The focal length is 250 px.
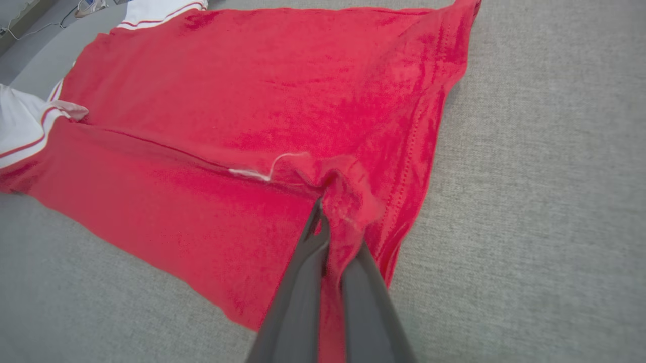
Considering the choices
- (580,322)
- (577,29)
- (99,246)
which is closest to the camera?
(580,322)

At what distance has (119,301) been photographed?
0.17 m

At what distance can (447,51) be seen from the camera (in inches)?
5.86

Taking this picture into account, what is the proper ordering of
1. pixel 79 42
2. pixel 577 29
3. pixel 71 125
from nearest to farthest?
pixel 577 29 < pixel 71 125 < pixel 79 42

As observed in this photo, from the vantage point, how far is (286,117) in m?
0.18

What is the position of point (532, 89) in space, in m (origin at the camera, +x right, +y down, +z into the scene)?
(0.127, -0.055, 0.145)

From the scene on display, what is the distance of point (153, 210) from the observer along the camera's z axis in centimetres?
17.6

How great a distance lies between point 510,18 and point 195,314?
0.29 meters

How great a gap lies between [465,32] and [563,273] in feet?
0.46

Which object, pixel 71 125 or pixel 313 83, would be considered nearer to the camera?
pixel 313 83

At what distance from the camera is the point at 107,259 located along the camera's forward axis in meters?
0.18

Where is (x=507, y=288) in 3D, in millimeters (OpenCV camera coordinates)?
(86, 49, 111)

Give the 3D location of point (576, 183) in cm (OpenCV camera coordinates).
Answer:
(12.8, 0.2, 11.9)

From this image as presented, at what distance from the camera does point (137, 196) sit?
183 millimetres

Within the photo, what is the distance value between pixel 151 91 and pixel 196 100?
2.33 inches

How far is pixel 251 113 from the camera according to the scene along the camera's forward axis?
0.611 ft

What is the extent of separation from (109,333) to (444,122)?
0.26m

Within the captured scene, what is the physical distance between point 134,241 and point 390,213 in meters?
0.18

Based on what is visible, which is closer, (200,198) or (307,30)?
(200,198)

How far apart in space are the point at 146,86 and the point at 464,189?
0.28 meters

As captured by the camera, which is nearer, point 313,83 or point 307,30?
point 313,83

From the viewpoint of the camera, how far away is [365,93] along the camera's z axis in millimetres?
163

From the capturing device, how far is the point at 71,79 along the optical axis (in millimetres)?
283
